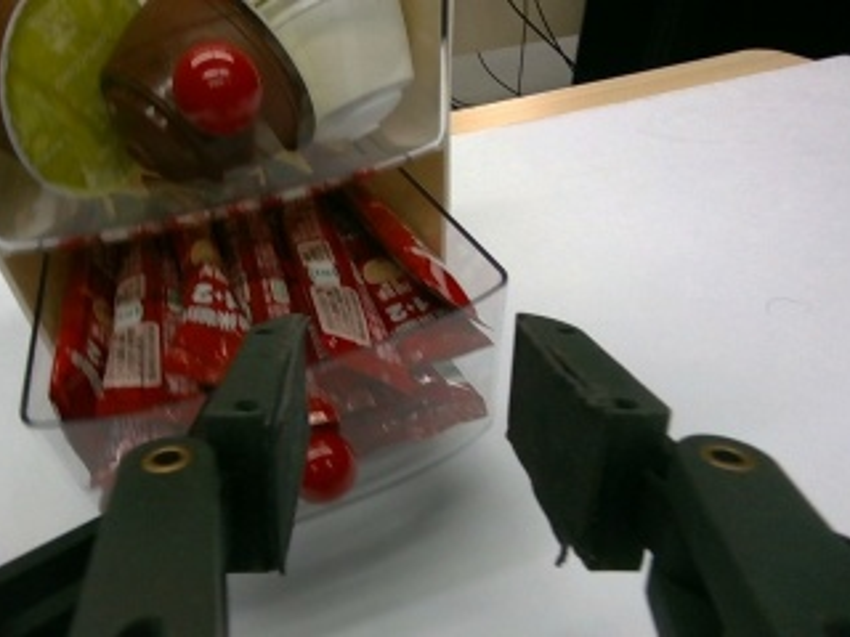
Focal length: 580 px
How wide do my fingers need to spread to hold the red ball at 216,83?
1.7 centimeters
